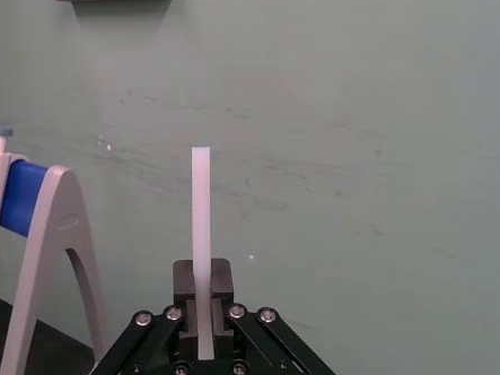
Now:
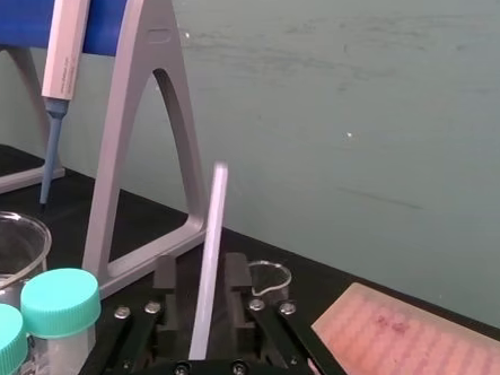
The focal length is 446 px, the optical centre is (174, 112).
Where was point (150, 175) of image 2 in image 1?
[69, 276]
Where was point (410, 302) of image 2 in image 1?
out of view
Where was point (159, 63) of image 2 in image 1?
[68, 244]
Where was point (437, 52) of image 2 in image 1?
[320, 195]
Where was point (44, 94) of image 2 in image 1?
out of view
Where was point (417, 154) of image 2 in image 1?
[306, 280]
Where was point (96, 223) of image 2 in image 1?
out of view
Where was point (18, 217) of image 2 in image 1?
out of view
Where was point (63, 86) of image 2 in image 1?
out of view
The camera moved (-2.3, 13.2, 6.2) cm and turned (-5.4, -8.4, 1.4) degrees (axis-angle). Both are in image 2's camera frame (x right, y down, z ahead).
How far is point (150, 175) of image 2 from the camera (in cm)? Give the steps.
Same point in image 1: (69, 276)
Lens distortion: small
Corrected for the turn = (69, 276) rotated by (5.4, 8.4, -1.4) degrees = (142, 228)
Shift in y = 228 - 175 = 53 px
Pixels from centre = 228 - 112 = 116 px
Depth = (focal length * move down - pixels from centre * move ahead) / shift = (446 * 13.2 - 116 * 6.2) / 53 = (5887.2 - 719.2) / 53 = 5168 / 53 = 97.5 cm
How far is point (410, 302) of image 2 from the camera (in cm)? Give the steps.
Same point in image 1: out of view, so can't triangulate
Depth by eye ~ 37.2 cm
